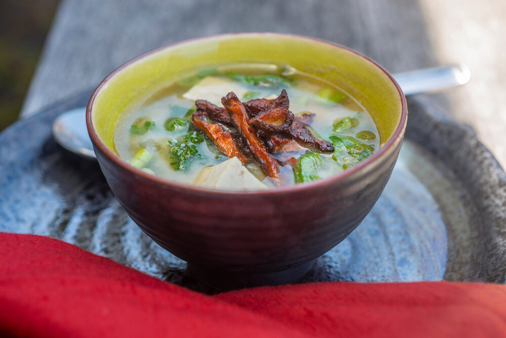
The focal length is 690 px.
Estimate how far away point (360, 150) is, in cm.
26.5
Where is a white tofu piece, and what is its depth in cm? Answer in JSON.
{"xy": [228, 177], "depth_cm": 23.5}
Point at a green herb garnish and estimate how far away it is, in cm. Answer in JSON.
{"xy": [262, 80], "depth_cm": 31.4}
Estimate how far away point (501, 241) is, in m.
0.26
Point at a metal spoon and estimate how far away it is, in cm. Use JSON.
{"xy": [408, 83], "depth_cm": 32.9}
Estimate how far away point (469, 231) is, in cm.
27.6
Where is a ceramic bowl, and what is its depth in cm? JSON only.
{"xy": [258, 215], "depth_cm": 21.5}
